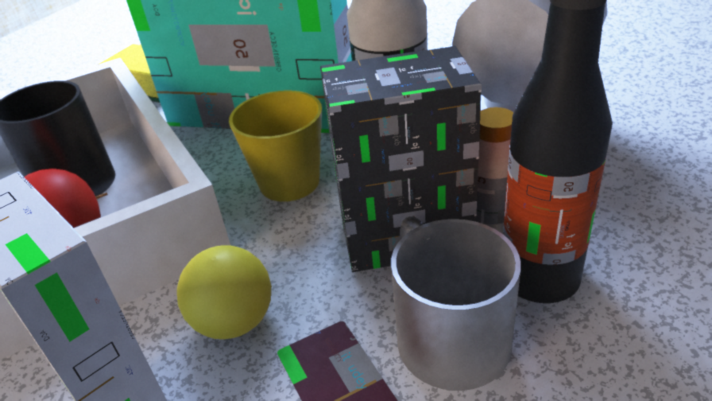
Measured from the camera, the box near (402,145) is 411 millimeters away.
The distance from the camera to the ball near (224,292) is 398 millimeters.
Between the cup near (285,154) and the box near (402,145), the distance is 142 millimeters.
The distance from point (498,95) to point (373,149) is 189 millimeters.
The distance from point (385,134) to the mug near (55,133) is 321 millimeters.
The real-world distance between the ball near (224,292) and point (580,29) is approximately 270 millimeters.
